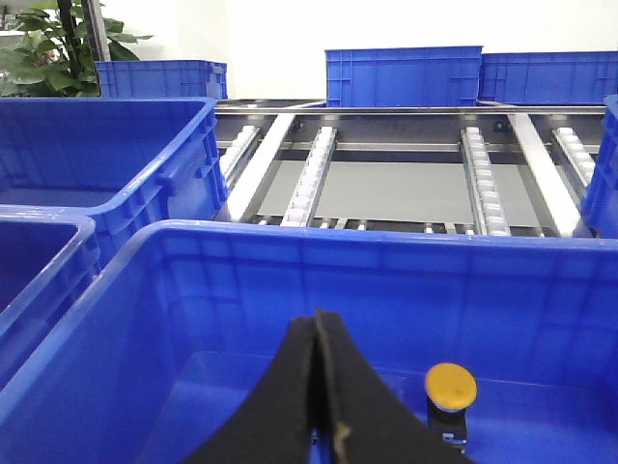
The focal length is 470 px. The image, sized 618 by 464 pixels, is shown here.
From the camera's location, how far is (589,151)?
0.96m

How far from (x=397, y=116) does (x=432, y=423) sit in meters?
0.76

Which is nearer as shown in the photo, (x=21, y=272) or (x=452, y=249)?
(x=452, y=249)

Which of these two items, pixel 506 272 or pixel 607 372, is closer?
pixel 506 272

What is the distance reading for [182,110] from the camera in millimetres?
721

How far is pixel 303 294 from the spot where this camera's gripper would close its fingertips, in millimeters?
324

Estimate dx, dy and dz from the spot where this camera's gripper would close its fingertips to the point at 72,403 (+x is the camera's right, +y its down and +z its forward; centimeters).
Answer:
(-16.2, 9.3, 21.1)

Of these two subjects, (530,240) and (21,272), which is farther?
(21,272)

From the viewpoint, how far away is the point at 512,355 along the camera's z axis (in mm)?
436

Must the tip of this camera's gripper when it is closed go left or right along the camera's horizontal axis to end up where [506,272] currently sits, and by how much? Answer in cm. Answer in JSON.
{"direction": "right", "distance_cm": 15.9}

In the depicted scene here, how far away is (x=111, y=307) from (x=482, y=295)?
300 millimetres

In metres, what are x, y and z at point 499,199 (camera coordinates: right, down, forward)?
(0.305, -0.034, 0.753)

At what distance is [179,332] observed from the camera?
47.9 cm

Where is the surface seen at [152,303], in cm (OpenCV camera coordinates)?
(-13.8, 7.3, 42.8)

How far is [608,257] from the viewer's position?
365 millimetres

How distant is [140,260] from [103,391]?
10.6 centimetres

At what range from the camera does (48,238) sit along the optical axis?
0.46 m

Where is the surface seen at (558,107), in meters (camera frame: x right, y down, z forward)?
(0.531, -0.238, 1.009)

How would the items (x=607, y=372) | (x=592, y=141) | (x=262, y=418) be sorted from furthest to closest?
1. (x=592, y=141)
2. (x=607, y=372)
3. (x=262, y=418)

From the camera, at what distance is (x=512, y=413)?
0.43 m

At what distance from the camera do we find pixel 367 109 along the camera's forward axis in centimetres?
106.0

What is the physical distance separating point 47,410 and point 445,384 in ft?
0.92

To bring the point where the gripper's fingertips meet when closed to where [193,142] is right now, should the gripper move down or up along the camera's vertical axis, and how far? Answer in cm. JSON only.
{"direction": "up", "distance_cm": 13.6}

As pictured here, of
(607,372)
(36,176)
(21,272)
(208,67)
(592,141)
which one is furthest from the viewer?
(208,67)

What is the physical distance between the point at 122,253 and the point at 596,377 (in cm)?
43.0

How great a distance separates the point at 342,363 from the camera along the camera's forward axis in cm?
8.8

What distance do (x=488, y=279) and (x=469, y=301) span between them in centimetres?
2.7
